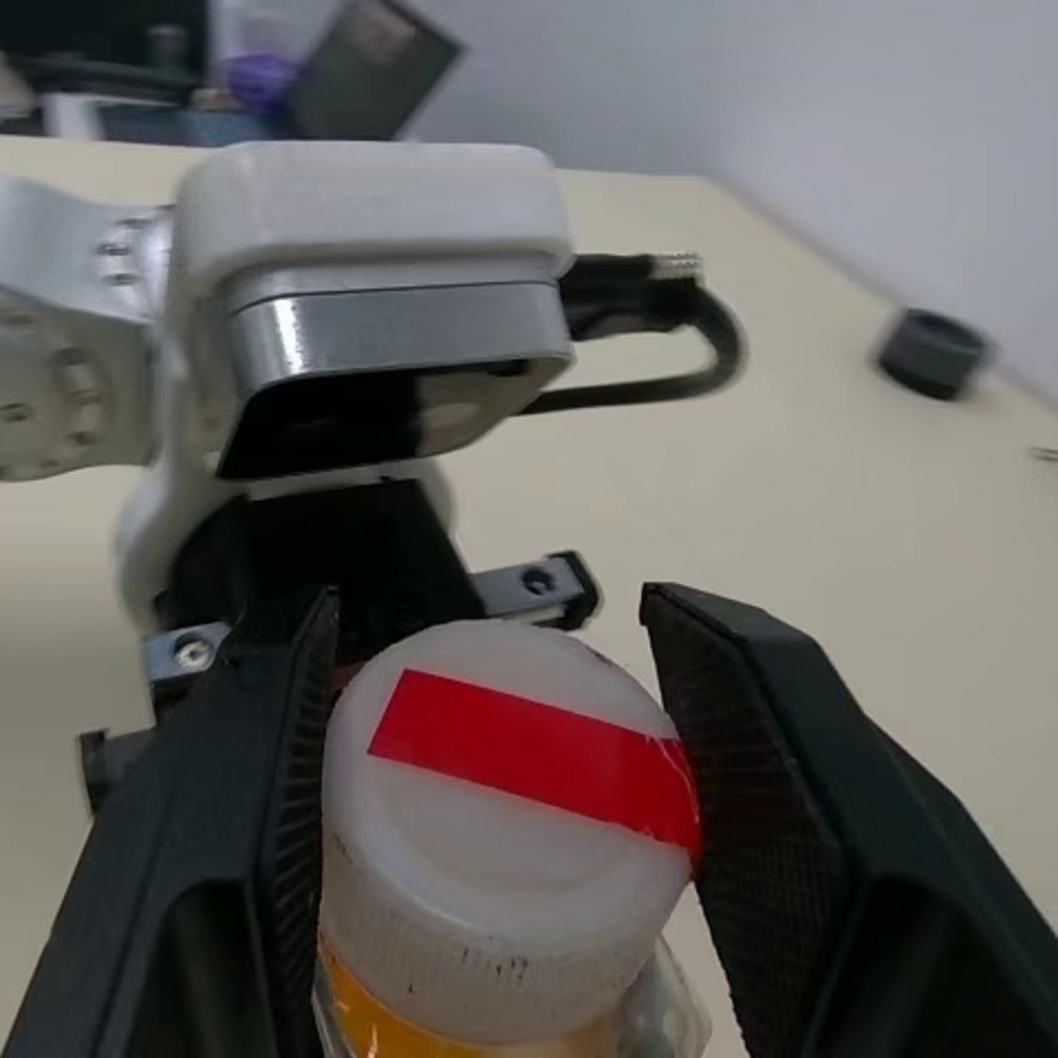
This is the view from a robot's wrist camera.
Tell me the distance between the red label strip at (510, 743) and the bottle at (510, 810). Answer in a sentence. The Euclidean distance from the red label strip at (510, 743) to the bottle at (510, 810) measures 0.7 centimetres.
